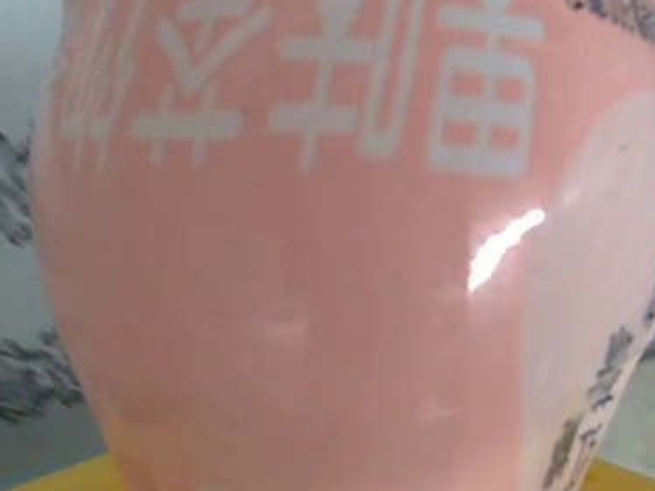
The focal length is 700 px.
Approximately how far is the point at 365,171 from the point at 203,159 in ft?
0.042

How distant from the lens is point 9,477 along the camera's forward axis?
47.4 centimetres

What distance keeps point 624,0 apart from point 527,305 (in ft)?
0.096

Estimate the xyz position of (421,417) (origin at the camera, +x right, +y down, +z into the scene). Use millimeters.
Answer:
(7, 13, 53)

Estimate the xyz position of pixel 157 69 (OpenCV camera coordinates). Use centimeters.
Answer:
(-1.4, -1.4, 5.7)

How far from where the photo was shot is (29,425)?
1.482ft

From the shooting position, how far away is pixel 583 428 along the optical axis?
6.0 centimetres

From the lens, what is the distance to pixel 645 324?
0.202 ft

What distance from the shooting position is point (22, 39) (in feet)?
1.021

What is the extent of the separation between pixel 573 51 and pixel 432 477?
1.41 inches

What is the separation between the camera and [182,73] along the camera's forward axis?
5.6 cm

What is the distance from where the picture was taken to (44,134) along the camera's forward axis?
66mm

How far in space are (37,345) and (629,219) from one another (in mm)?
415

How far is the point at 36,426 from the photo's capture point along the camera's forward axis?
0.456 metres

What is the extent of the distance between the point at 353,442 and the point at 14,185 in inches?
13.46

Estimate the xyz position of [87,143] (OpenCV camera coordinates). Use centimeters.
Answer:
(-2.1, -0.9, 6.0)

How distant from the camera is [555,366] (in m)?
0.056

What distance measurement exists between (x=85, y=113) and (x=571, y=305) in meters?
0.044
